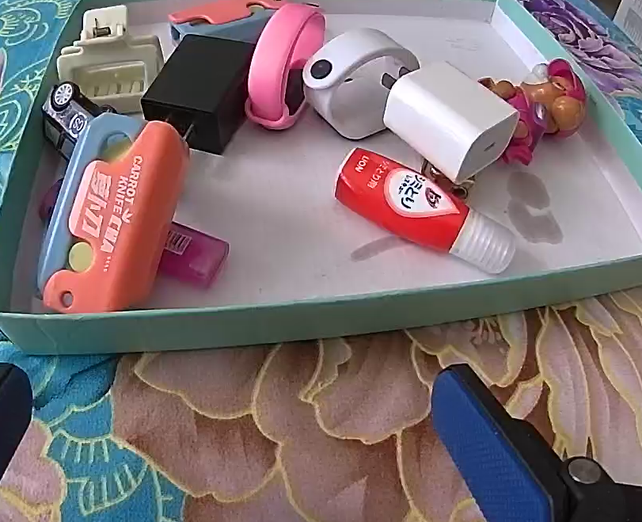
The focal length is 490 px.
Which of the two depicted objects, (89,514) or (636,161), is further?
(636,161)

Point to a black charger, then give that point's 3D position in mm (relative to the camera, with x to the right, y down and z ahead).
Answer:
[203,94], at (-48, -70, 191)

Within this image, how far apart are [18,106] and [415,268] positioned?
220 mm

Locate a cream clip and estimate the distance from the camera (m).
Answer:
(108,66), 0.201 m

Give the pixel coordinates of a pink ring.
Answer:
[283, 66]

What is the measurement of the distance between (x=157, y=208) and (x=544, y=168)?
0.189m

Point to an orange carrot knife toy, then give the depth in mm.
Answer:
(116, 217), 141 mm

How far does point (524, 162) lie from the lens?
0.214 m

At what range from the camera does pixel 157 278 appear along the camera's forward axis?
168 millimetres

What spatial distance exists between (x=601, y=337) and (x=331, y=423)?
11.9 cm

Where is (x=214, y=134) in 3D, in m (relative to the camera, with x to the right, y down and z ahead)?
(-0.044, -0.054, 0.197)

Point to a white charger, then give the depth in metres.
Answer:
(457, 118), 0.174 metres

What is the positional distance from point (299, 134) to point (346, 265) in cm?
7.3

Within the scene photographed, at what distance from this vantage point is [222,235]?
0.184m

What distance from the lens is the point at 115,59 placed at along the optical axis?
19.9 centimetres

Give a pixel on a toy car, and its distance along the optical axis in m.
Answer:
[69,110], 0.173 m

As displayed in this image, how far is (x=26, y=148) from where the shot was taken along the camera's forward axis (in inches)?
6.67

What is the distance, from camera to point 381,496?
138mm

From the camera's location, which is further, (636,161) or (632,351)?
(636,161)

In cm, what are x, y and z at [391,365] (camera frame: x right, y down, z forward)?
(2.5, 3.6, 16.4)

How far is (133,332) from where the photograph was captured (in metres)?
0.139

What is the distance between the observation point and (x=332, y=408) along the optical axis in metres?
0.153

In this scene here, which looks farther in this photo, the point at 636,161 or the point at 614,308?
the point at 636,161
